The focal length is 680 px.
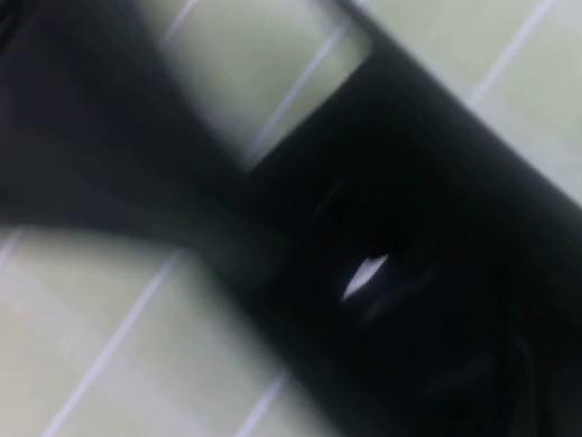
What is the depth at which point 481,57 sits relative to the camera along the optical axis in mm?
204

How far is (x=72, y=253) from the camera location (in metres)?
0.21

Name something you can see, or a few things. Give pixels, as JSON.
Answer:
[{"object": "blurred black case", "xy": [443, 225]}]

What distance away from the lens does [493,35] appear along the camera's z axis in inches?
8.06

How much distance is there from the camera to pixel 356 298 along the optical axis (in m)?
0.18

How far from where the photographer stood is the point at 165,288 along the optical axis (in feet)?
0.68

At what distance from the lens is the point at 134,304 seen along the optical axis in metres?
0.21

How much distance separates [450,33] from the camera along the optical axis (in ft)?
0.68

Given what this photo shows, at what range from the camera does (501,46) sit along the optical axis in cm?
20.3
